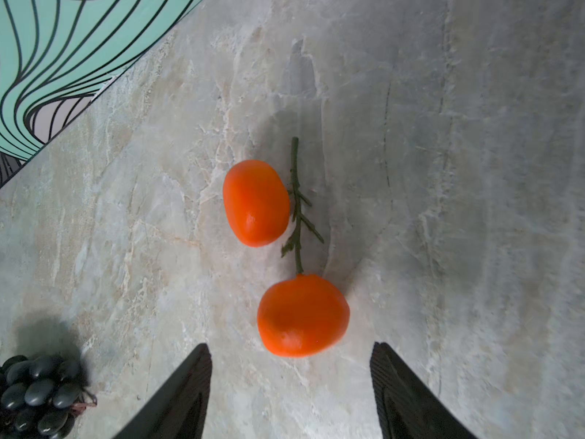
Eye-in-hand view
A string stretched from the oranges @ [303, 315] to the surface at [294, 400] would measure 7.5 cm.
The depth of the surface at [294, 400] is 14.6 cm.
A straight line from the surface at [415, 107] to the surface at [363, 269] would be 7.9 cm long.
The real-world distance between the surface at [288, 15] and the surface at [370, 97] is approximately 7.4 cm.
